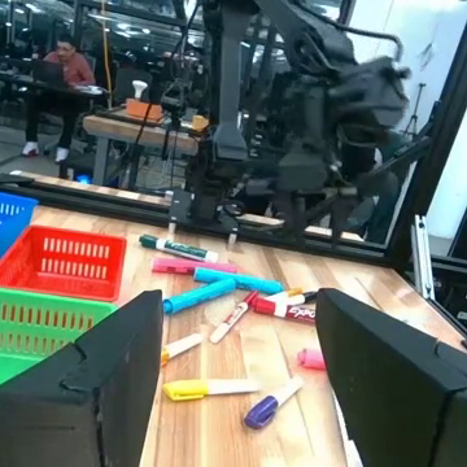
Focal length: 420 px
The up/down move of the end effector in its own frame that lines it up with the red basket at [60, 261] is 14.2 centimeters down.
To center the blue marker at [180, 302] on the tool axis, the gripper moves 3.9 centimeters left and 17.6 centimeters down.
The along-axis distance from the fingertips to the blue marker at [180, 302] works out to 32.5 centimeters.
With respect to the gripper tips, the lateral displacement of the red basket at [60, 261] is 18.4 centimeters left.
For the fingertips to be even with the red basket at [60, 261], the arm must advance 36.4 centimeters.
